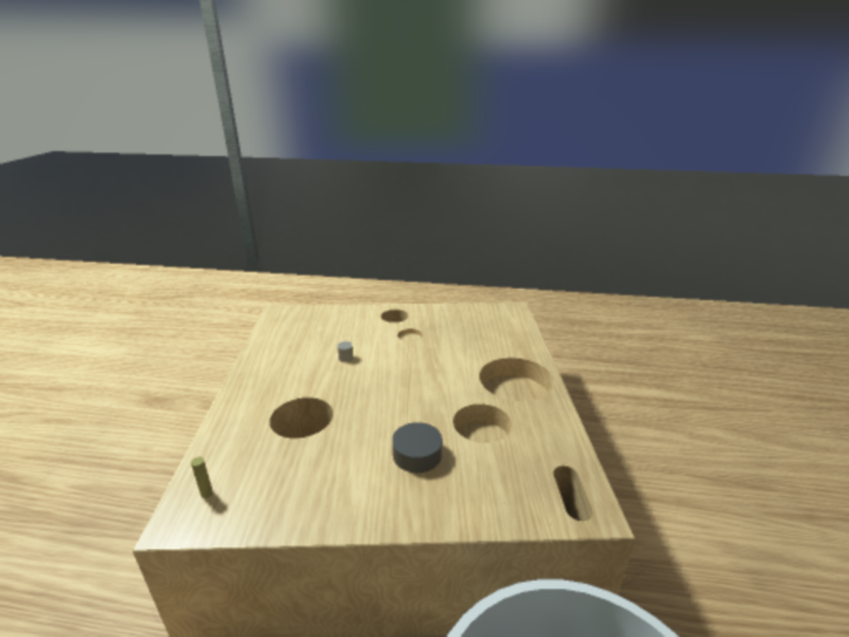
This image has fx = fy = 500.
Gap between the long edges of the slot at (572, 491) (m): 0.012
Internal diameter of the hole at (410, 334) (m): 0.018
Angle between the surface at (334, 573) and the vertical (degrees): 0
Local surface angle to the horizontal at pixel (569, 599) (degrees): 82
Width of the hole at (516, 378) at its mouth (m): 0.045
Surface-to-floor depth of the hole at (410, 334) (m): 0.004
